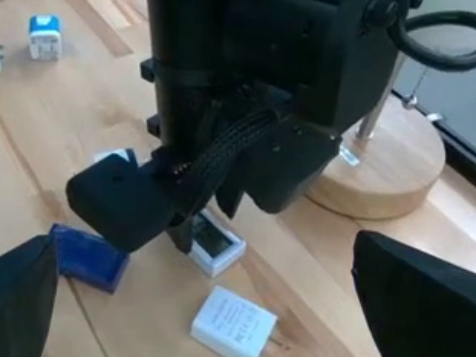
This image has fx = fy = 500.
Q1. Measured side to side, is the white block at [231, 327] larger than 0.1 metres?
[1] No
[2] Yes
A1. 1

